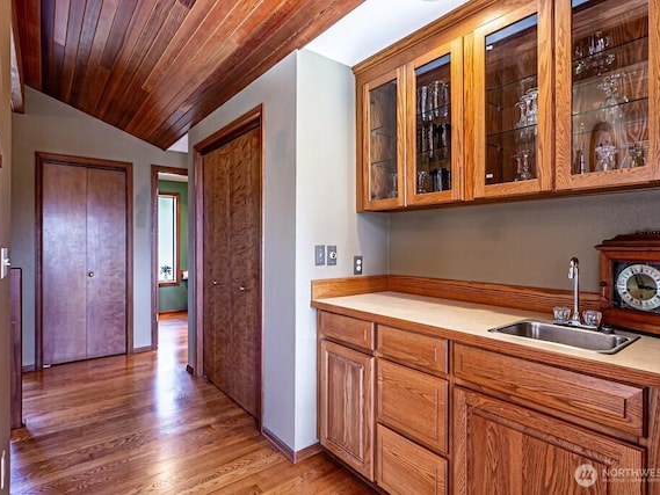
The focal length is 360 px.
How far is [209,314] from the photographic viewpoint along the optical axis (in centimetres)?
320

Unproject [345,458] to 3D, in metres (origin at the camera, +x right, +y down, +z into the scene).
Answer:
(0.08, 1.12, 1.93)

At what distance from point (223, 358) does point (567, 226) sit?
100 inches

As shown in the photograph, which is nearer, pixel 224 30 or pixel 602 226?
pixel 602 226

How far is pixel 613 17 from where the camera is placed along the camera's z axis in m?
1.43

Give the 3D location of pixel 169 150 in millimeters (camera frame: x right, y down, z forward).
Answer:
(-1930, -1172, 4314)

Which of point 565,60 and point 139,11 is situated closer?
point 565,60

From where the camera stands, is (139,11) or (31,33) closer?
(139,11)

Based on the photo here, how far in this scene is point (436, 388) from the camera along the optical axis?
4.91 ft

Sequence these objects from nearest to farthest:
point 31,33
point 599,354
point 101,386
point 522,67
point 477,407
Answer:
point 599,354, point 477,407, point 522,67, point 31,33, point 101,386

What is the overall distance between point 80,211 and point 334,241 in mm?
3036

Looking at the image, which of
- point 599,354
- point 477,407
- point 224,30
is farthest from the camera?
point 224,30

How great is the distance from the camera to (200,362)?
3.31 metres

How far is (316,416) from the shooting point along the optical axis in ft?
7.07

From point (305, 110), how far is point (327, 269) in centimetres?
94

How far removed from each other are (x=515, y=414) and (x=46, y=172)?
436 cm

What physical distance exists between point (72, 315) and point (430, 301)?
12.0 ft

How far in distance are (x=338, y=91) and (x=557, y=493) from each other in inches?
85.4

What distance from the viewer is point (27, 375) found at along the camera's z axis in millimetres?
3316

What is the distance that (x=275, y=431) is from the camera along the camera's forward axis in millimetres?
2245

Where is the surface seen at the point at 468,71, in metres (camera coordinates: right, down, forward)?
(0.65, -0.83, 1.74)

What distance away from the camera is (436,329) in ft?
4.87

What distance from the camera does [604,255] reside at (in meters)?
1.53
